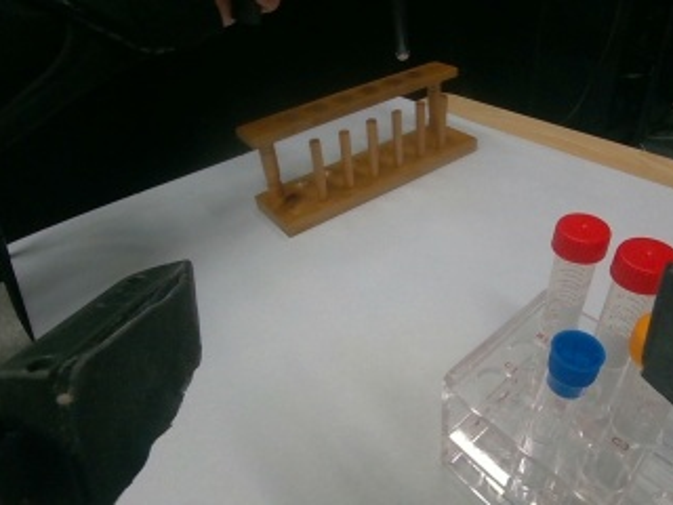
Estimate depth: point (598, 32). [millimetres] Tell me briefly.

Maybe 1287 mm.

What is the depth value of point (655, 160)? [millimetres] Tell me briefly.

I'd estimate 475 mm.

Which object lies further away from the lens, point (625, 272) or point (432, 356)? Tell me briefly.

My answer is point (432, 356).

